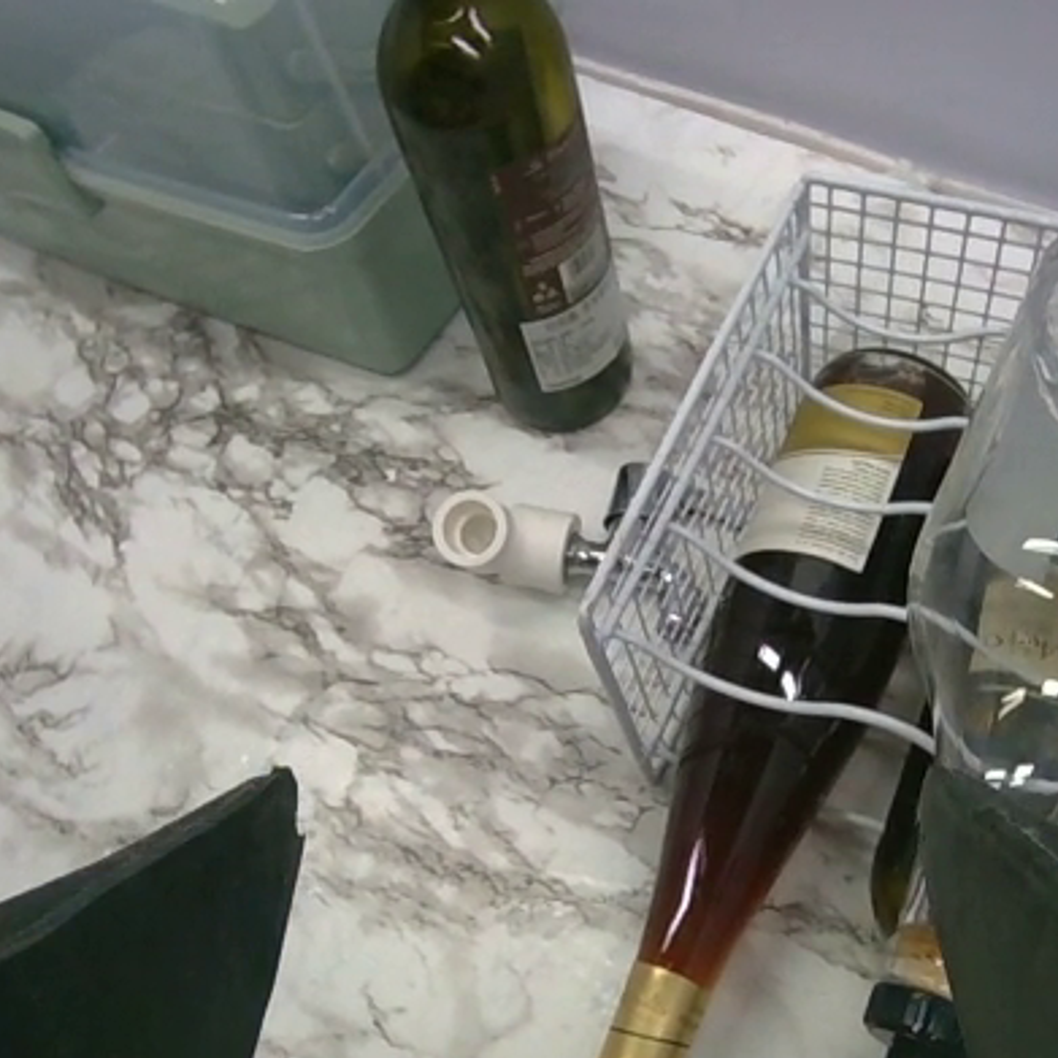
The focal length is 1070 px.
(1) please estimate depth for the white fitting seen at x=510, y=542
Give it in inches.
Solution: ~18.2 in
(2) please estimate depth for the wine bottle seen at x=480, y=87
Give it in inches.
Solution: ~15.0 in
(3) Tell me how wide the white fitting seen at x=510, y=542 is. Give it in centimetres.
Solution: ~3.2 cm
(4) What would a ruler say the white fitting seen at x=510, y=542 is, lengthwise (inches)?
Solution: ~2.3 in
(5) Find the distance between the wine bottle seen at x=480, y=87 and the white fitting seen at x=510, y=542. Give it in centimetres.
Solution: ~17.6 cm
